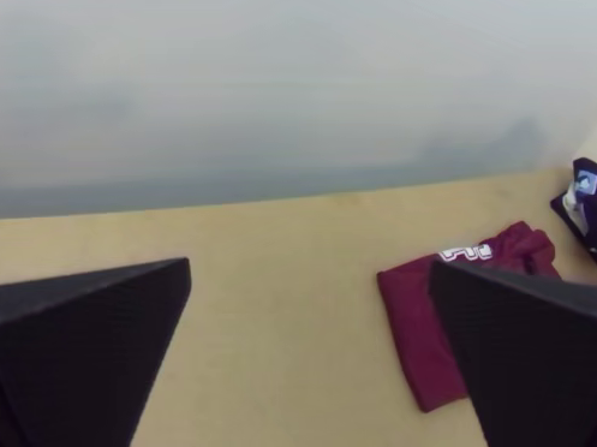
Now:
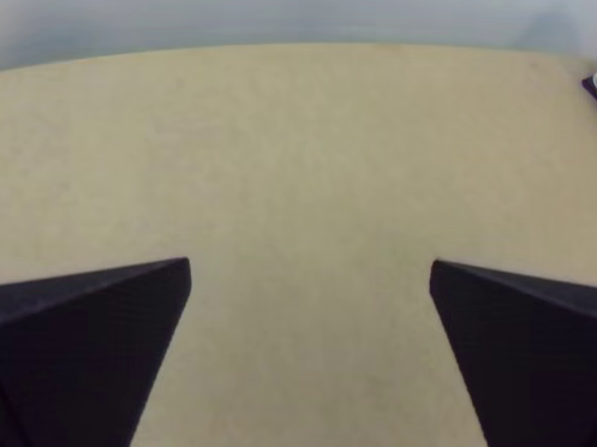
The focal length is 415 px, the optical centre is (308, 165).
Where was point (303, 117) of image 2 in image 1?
[261, 297]
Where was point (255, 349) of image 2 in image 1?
out of view
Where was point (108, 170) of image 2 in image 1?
hidden
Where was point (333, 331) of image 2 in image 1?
out of view
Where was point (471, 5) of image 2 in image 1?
[441, 121]
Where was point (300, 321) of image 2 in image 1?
out of view
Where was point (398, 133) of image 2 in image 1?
[358, 308]
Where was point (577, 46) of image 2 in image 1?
[548, 141]
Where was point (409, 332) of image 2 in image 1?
out of view
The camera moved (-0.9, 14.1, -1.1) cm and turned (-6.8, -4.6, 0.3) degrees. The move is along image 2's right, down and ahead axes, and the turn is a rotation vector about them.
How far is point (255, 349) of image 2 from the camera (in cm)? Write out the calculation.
Same point in image 1: out of view, so can't triangulate
Depth by eye ≈ 28.2 cm
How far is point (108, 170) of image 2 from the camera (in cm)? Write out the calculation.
Same point in image 1: hidden, so can't triangulate
Depth by eye ≈ 35.6 cm
